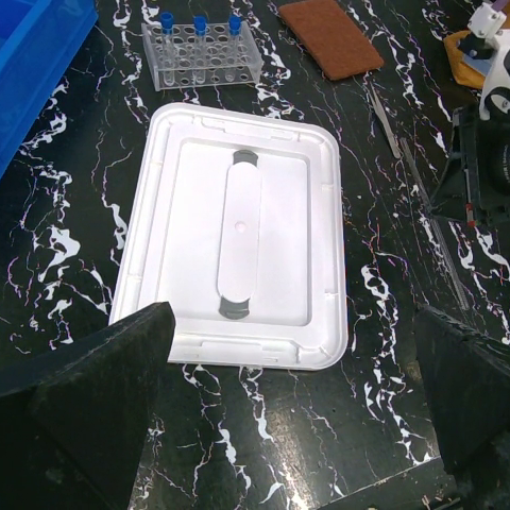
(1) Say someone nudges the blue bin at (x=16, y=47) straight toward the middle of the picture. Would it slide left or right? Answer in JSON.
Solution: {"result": "right"}
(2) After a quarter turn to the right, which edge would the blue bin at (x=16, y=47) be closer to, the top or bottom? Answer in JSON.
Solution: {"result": "top"}
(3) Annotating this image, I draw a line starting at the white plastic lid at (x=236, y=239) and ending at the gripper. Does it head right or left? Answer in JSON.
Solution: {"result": "right"}
